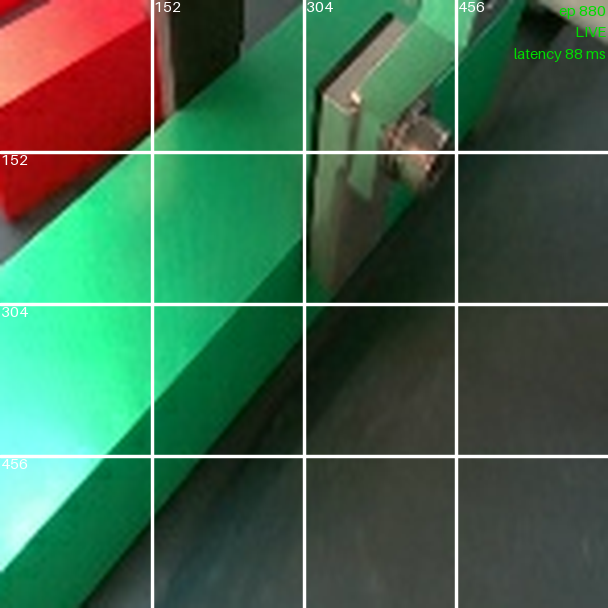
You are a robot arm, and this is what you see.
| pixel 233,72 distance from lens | 15.9 centimeters |
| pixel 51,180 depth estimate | 17.4 centimeters |
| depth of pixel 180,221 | 13.7 centimeters |
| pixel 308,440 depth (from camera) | 14.0 centimeters |
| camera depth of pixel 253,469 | 14.2 centimeters |
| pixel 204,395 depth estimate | 13.3 centimeters |
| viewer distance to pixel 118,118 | 18.2 centimeters |
